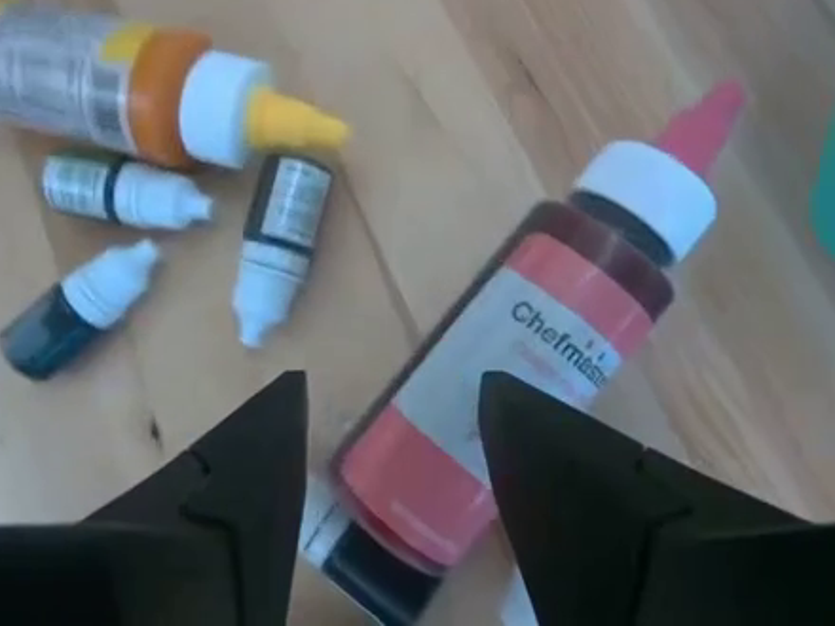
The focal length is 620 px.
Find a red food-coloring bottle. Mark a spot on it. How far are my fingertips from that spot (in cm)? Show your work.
Where the fingertips would meet: at (395, 392), depth ≈ 10.9 cm
Red food-coloring bottle: at (555, 313), depth ≈ 11.9 cm
Ahead = object depth - fingertip depth = 11.9 - 10.9 = 1.0 cm
Right of the fingertips ≈ 3.2 cm
Down from the fingertips ≈ -1.3 cm
Distance = √(ahead² + right² + down²) = √(1.0² + 3.2² + (-1.3)²) = 3.6 cm
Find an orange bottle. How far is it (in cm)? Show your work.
Position in the image: (116, 84)
Opposite edges: (120, 148), (150, 25)
Size in the image = √((150 - 120)² + (148 - 25)²) = 127 px
True size ≈ 3.1 cm
Depth = focal length · true size / size in the image = 620 · 3.1 / 127 = 15.1 cm
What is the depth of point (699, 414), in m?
0.140
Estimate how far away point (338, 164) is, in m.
0.169
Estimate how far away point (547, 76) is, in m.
0.159
